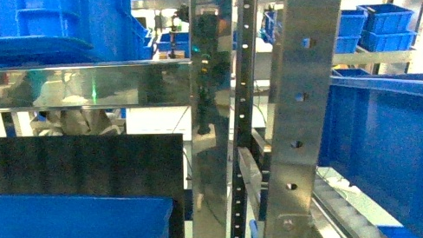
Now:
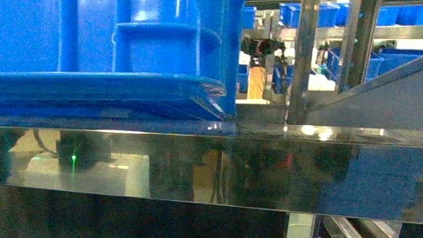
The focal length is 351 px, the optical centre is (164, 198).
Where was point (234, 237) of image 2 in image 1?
[146, 163]
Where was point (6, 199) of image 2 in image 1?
out of view
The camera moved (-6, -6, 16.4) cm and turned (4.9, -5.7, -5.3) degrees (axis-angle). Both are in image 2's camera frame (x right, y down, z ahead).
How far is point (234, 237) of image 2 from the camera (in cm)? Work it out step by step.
Same point in image 1: (146, 163)
Lens distortion: small
Corrected for the turn = (146, 163) rotated by (-4.9, 5.7, 5.3) degrees = (183, 193)
Disparity in x = 183 - 234 = -51 px
Pixels from centre = 183 - 164 = 19 px
Depth = (focal length × move right - pixels from centre × move ahead) / disparity = (351 × (-6) - 19 × 16.4) / (-51) = (-2106 - 311.6) / (-51) = -2417.6 / (-51) = 47.4 cm
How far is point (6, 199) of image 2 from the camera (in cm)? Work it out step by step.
Same point in image 1: out of view, so can't triangulate
Depth by eye ≈ 56.6 cm
